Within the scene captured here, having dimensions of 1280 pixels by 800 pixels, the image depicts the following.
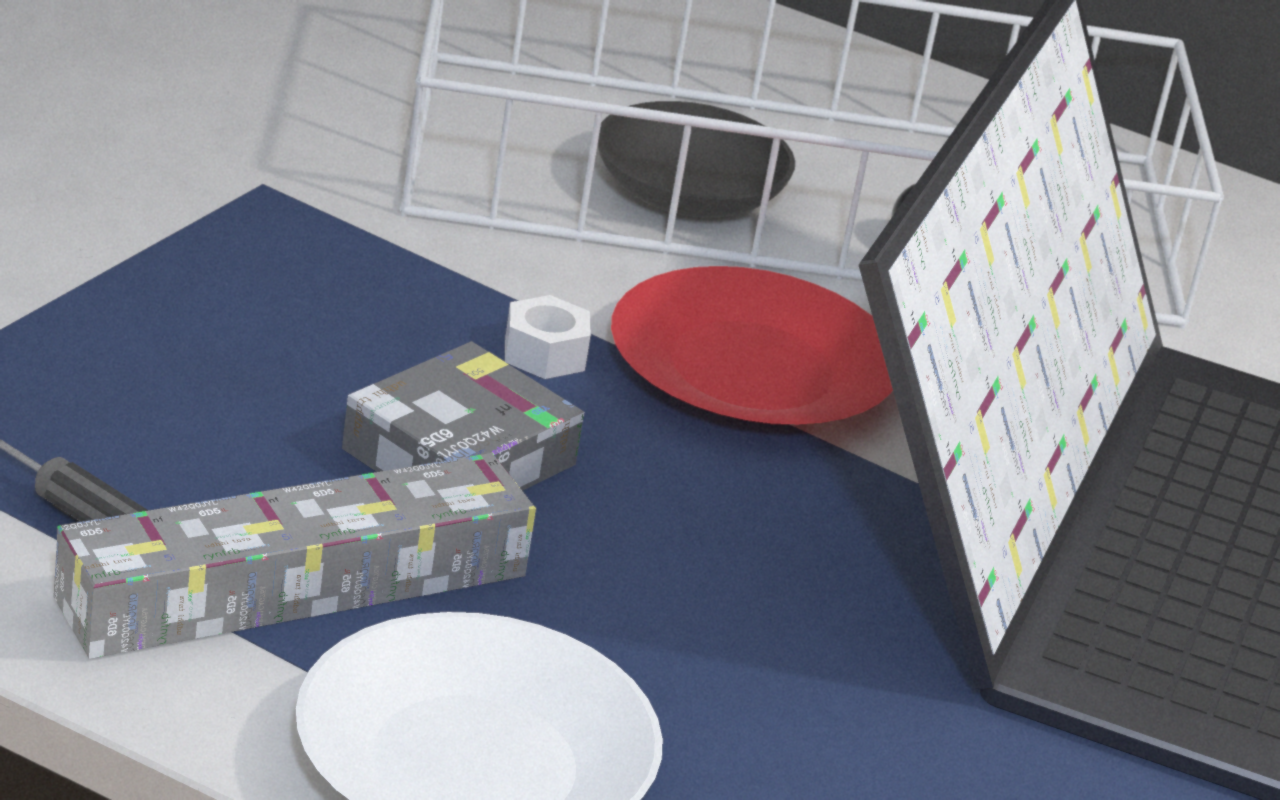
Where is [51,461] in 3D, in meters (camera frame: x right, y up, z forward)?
(-0.252, -0.026, 1.352)

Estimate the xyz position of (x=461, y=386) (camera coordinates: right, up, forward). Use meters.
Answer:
(-0.081, 0.006, 1.430)

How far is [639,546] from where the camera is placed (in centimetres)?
139.8

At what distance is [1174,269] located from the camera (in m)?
1.677

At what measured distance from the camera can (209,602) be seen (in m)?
1.288

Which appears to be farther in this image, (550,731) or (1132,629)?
(1132,629)

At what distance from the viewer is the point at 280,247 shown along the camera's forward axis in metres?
1.569

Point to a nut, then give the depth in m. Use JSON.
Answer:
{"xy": [547, 336], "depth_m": 1.496}

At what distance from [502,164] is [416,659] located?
385 millimetres

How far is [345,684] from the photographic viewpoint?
126.0 centimetres

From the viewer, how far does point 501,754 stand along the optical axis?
4.121ft

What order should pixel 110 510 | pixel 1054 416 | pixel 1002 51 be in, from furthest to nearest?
pixel 1002 51
pixel 1054 416
pixel 110 510

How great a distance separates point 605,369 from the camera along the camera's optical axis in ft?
4.980

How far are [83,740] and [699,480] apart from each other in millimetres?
337

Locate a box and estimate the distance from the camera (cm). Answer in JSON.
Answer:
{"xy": [290, 553], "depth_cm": 129.4}

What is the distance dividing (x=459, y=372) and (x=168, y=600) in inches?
8.53

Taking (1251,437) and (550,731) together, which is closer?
(550,731)

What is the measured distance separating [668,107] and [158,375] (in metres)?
0.376

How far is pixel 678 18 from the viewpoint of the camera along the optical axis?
1.859 metres
